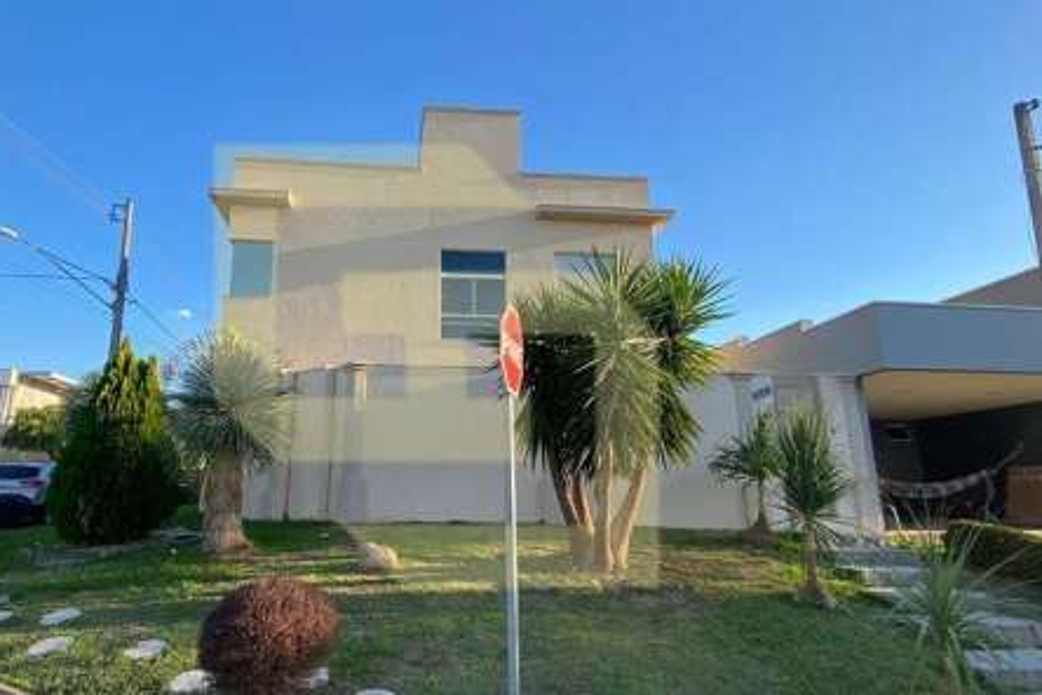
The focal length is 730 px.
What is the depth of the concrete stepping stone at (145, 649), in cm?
589.1
